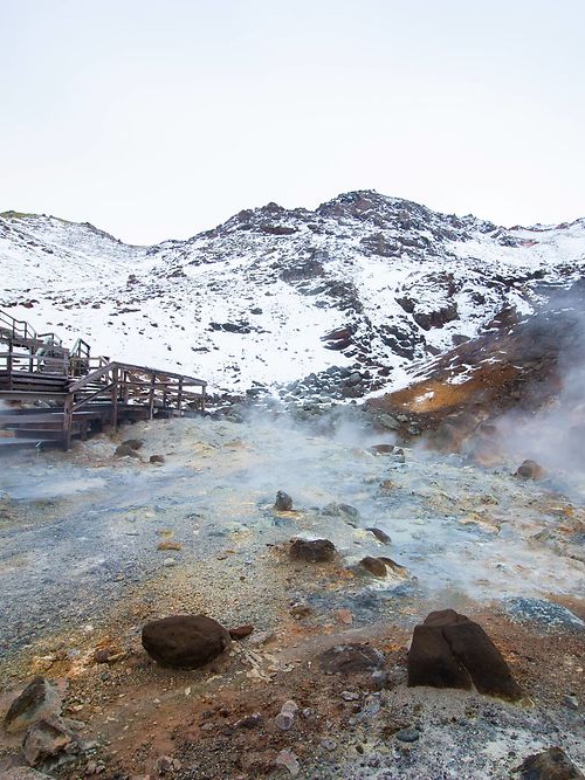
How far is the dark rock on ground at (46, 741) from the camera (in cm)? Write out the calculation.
Endpoints: (21, 750), (70, 732)
Real size ≈ 30.3 cm
Size in the image = sqrt((70 - 21)^2 + (750 - 732)^2) = 52 px
Focal length ≈ 480 px
Depth = focal length * real size / size in the image = 480 * 30.3 / 52 = 279.7 cm
